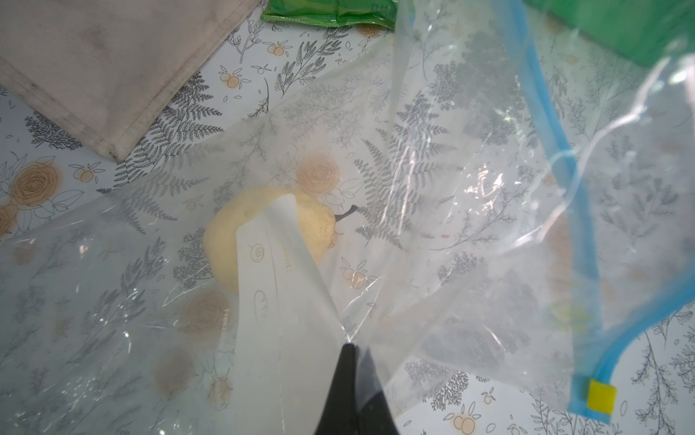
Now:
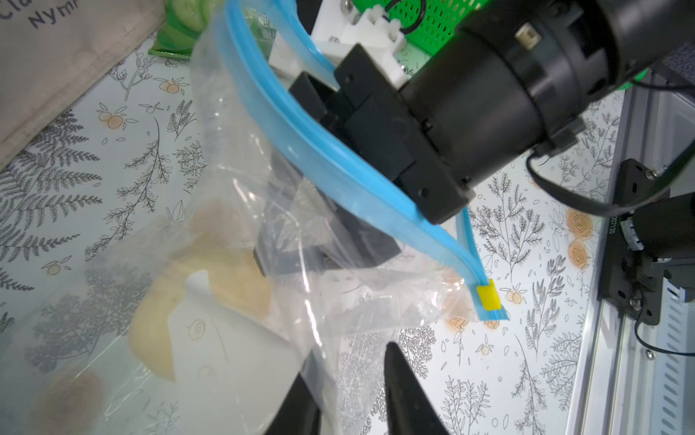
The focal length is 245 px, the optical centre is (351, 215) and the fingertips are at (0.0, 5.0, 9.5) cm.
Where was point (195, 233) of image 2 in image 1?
[299, 183]
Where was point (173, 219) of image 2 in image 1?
[282, 168]
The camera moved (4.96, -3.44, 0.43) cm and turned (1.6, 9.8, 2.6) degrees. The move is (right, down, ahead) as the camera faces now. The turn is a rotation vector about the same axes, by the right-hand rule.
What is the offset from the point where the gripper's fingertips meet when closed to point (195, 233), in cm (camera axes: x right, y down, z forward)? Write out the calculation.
In image 1: (299, 183)
Lens distortion: small
Corrected for the turn = (299, 183) rotated by (-1.6, -9.8, -2.6) degrees = (252, 192)
Shift in x = 252 - 195 = 57 px
Pixels from centre = 252 - 351 = -99 px
Depth = (focal length × move right - pixels from centre × move ahead) / shift = (245 × 4.96 - (-99) × 0.43) / 57 = (1215.2 - (-42.57)) / 57 = 1257.77 / 57 = 22.1 cm
Right of the camera = (x - centre x) × depth / focal length = (195 - 351) × 22.1 / 245 = -14.1 cm
Down from the camera = (y - centre y) × depth / focal length = (233 - 215) × 22.1 / 245 = 1.6 cm
Offset = (right, down, depth) - fingertips = (-14.1, 1.6, 22.1) - (0.0, 5.0, 9.5) = (-14.1, -3.4, 12.6) cm
Between the fingers? no
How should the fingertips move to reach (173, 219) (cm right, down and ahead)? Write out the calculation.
In image 1: (282, 168)
Lens distortion: small
Corrected for the turn = (282, 168) rotated by (-1.6, -9.8, -2.6) degrees = (232, 177)
Shift in x = 232 - 173 = 59 px
Pixels from centre = 232 - 351 = -119 px
Depth = (focal length × move right - pixels from centre × move ahead) / shift = (245 × 4.96 - (-119) × 0.43) / 59 = (1215.2 - (-51.17)) / 59 = 1266.37 / 59 = 21.5 cm
Right of the camera = (x - centre x) × depth / focal length = (173 - 351) × 21.5 / 245 = -15.6 cm
Down from the camera = (y - centre y) × depth / focal length = (219 - 215) × 21.5 / 245 = 0.4 cm
Offset = (right, down, depth) - fingertips = (-15.6, 0.4, 21.5) - (0.0, 5.0, 9.5) = (-15.6, -4.6, 12.0) cm
Between the fingers? no
